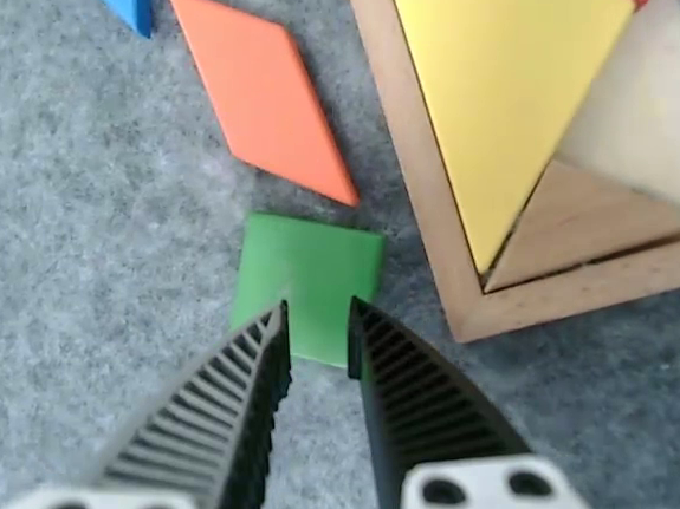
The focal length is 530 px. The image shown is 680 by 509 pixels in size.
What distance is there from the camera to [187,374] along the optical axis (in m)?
0.100

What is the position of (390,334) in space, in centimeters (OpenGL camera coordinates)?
(1.1, -1.7, -11.2)

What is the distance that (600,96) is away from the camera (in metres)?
0.126

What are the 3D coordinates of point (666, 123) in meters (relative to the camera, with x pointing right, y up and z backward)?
(0.076, 0.030, -0.123)

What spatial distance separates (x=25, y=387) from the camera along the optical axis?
0.164 m

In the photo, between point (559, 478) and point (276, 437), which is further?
point (276, 437)

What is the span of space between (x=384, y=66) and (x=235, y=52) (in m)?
0.038

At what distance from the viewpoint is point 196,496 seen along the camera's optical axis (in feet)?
0.245

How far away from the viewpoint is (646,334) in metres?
0.130

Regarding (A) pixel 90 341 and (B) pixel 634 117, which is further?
(A) pixel 90 341

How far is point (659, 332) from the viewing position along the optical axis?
129 mm

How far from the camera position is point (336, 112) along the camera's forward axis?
0.462ft

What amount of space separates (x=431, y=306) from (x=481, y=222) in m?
0.027

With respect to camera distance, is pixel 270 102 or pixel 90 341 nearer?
pixel 270 102

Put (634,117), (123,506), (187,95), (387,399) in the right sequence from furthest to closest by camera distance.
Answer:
(187,95), (634,117), (387,399), (123,506)

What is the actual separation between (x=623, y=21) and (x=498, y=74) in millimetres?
29

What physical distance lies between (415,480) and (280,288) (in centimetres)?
7.1

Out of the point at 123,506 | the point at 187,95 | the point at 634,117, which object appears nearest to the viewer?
the point at 123,506

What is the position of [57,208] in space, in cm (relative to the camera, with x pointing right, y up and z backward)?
(-8.3, 1.4, -15.8)

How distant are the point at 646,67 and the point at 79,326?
165 millimetres

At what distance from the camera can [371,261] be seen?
13.1 cm

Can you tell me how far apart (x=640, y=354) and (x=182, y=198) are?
0.126 m

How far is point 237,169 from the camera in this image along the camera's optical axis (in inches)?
5.76
